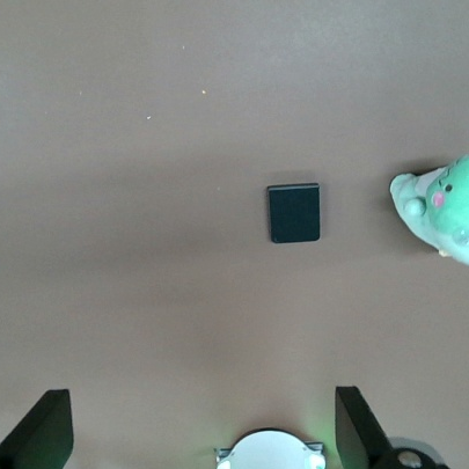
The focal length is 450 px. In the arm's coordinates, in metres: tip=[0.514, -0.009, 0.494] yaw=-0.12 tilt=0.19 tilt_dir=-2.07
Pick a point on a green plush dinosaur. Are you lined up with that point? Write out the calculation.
Green plush dinosaur: pixel (467, 210)
Spot straight below the gripper: (246, 174)
Offset right in the picture ≈ 0.237 m
Offset up in the picture ≈ -0.010 m
Picture right, in the arm's axes = (cos(yaw), sin(yaw)) = (cos(-0.12), sin(-0.12)) = (0.993, -0.120)
Picture up, in the arm's axes = (-sin(yaw), cos(yaw)) = (0.120, 0.993)
Move = offset right × picture right + offset up × picture up = 0.237 × (0.993, -0.120) + (-0.010) × (0.120, 0.993) = (0.234, -0.038) m
New position = tip + move = (0.514, -0.009) + (0.234, -0.038) = (0.748, -0.047) m
Distance to move = √(0.234² + (-0.038)²) = 0.237 m
Lined up (within 0.02 m)? 0.237 ≥ 0.02, so no
